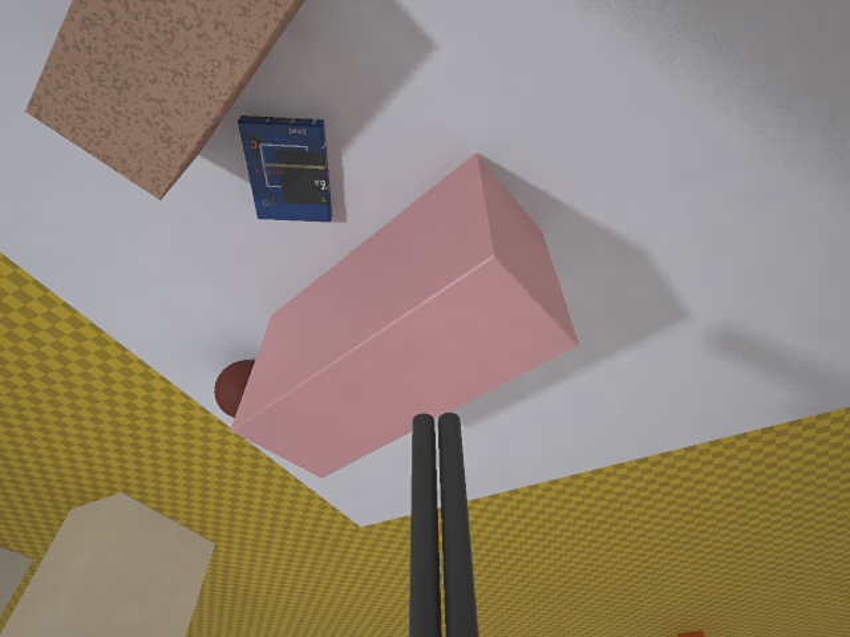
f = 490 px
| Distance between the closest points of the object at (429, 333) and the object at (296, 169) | 2.3 cm |
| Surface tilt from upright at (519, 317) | 90° |
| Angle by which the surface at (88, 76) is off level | 0° |
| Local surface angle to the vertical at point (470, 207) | 0° |
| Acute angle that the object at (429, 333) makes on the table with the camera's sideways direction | 41° |
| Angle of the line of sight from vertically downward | 42° |
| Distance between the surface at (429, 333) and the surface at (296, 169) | 10.9 cm |
